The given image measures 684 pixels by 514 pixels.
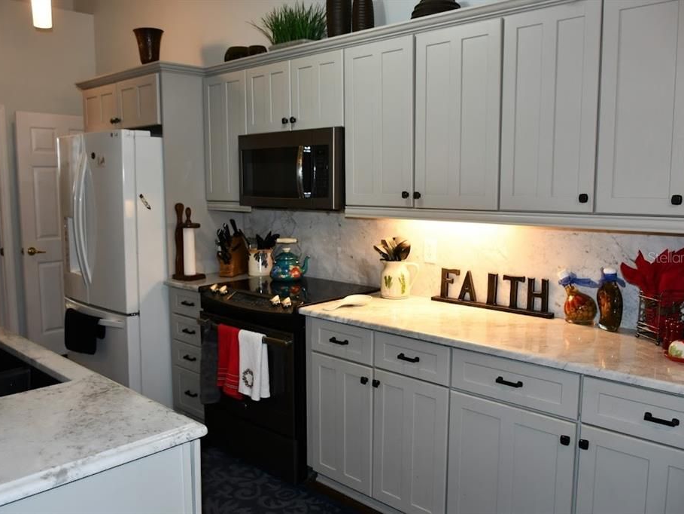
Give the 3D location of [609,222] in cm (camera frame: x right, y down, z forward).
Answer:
(96, -12, 226)

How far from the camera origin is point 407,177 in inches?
112

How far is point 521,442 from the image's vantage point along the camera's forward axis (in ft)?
7.36

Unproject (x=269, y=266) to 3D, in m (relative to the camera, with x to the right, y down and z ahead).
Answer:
(-0.45, 0.06, 3.87)

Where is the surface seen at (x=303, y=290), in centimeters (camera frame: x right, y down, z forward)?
(-21, 18, 334)

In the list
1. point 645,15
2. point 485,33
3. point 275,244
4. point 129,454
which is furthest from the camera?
point 275,244

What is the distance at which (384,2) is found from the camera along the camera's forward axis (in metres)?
3.32

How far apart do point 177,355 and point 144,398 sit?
87.6 inches

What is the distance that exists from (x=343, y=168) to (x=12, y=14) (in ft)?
11.4

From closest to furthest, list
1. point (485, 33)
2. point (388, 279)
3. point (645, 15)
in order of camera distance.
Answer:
point (645, 15) → point (485, 33) → point (388, 279)

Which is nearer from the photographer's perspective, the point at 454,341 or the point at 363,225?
the point at 454,341

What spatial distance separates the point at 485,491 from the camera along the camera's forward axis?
2.36 meters

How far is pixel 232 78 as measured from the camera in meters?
3.68

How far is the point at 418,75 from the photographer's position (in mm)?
2748

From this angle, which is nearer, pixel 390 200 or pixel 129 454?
pixel 129 454

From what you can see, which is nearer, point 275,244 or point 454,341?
point 454,341

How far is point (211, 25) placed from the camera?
4.29 meters

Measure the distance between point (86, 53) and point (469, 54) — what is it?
13.1 ft

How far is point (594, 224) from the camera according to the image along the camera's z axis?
2.30 meters

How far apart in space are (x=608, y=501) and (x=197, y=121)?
3.03 metres

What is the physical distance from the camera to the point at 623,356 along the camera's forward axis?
2.14 m

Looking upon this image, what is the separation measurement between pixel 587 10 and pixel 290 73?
1.57 metres

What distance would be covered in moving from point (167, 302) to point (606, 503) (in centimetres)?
267
